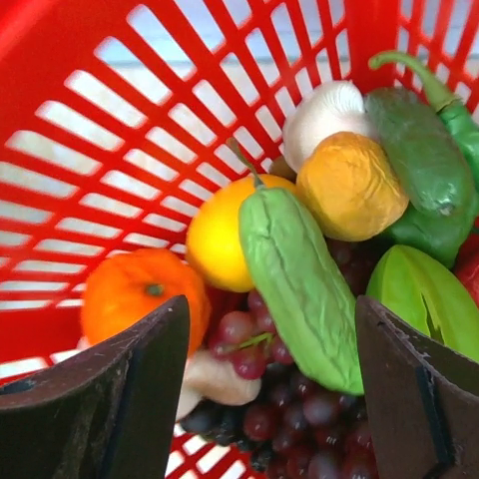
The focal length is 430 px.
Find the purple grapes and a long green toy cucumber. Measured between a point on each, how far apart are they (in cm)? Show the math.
Purple grapes: at (289, 410), depth ≈ 25.3 cm
Long green toy cucumber: at (299, 279), depth ≈ 20.9 cm
Difference across the image ≈ 8.1 cm
Depth difference = 25.3 - 20.9 = 4.4 cm
Total distance = sqrt(difference across the image^2 + depth difference^2) = sqrt(8.1^2 + 4.4^2) = 9.2 cm
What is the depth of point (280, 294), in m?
0.211
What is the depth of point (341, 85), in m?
0.256
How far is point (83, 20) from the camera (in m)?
0.136
